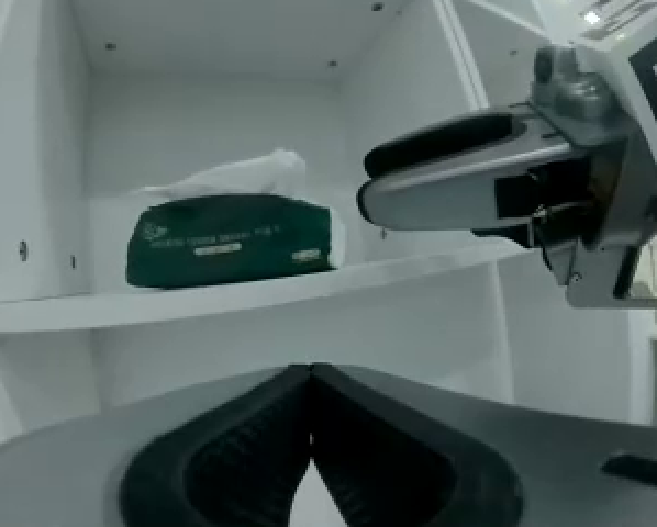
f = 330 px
The pack at (x=227, y=242) — depth?
21.5 cm
Measure the straight-line distance from the surface at (x=442, y=383) to the pack at (x=227, y=242).
49.2 cm
Please estimate how far the surface at (x=152, y=9) lies from the surface at (x=519, y=143).
37.9 cm
